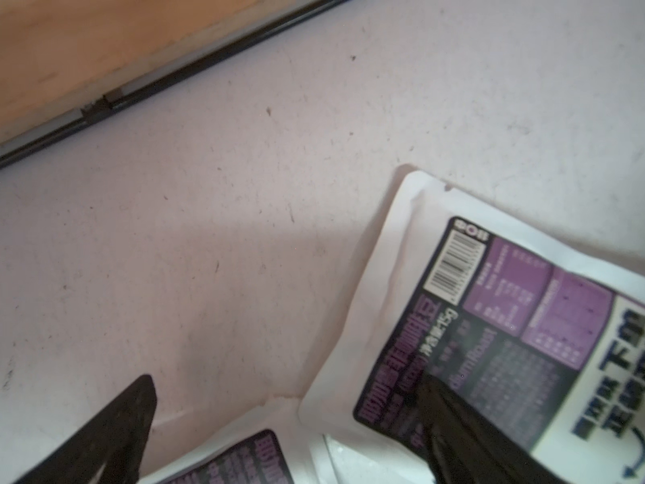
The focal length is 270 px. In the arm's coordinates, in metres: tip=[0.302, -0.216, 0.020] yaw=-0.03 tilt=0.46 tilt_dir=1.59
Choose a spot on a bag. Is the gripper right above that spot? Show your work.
Bag: pixel (539, 330)
Going straight down, the gripper lands at: (285, 375)
Offset right in the image ≈ 0.085 m
Offset up in the image ≈ 0.022 m
Image right, in the arm's axes = (cos(yaw), sin(yaw)) = (cos(-0.03), sin(-0.03)) = (1.000, -0.030)
Image up, in the arm's axes = (-sin(yaw), cos(yaw)) = (0.030, 1.000)
Move = offset right × image right + offset up × image up = 0.085 × (1.000, -0.030) + 0.022 × (0.030, 1.000) = (0.086, 0.019) m
Goal = tip + move = (0.302, -0.216) + (0.086, 0.019) = (0.388, -0.197) m
Length of the move = √(0.086² + 0.019²) = 0.088 m
Lined up (within 0.02 m)? 0.088 ≥ 0.02, so no
